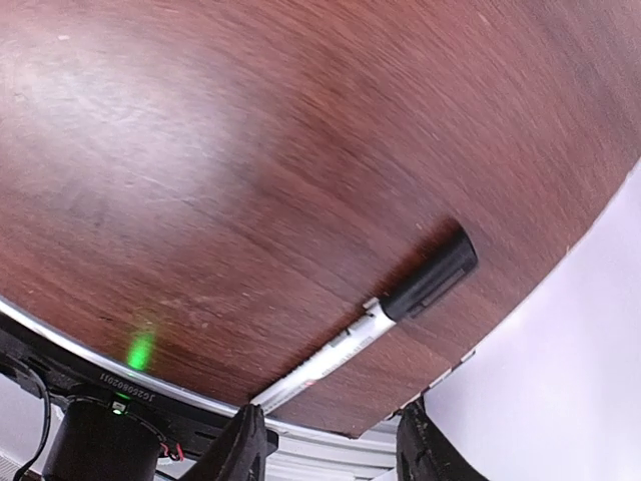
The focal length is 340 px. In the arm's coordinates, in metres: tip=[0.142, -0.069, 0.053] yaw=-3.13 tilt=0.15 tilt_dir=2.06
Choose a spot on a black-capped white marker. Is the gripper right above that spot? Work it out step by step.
Black-capped white marker: at (401, 312)
Going straight down, the gripper lands at: (321, 312)
Gap right in the image ≈ 0.029 m
Gap up in the image ≈ 0.009 m
Image right, in the arm's axes = (cos(yaw), sin(yaw)) = (cos(-3.13), sin(-3.13)) = (-1.000, -0.012)
Image up, in the arm's axes = (-sin(yaw), cos(yaw)) = (0.012, -1.000)
Move = gap right × image right + gap up × image up = 0.029 × (-1.000, -0.012) + 0.009 × (0.012, -1.000) = (-0.029, -0.009) m
Goal = tip + move = (0.142, -0.069) + (-0.029, -0.009) = (0.113, -0.078) m
Distance to move = √((-0.029)² + (-0.009)²) = 0.030 m
Lined up (within 0.02 m)? 0.030 ≥ 0.02, so no
